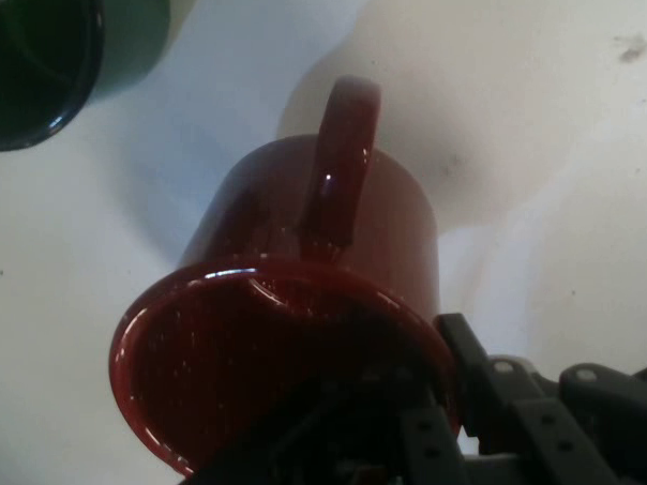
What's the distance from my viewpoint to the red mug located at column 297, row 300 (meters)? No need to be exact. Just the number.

0.24

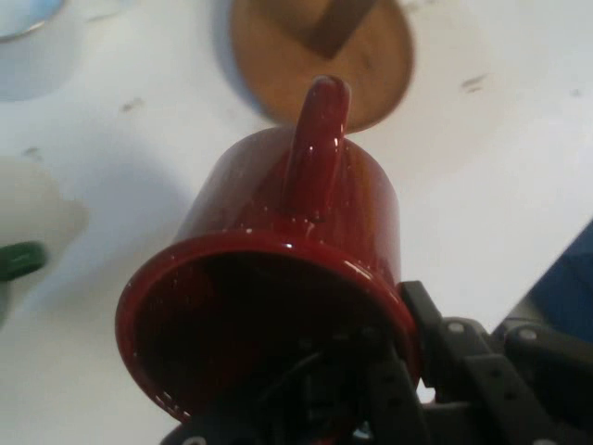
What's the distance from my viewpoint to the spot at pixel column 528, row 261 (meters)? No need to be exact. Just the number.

0.47

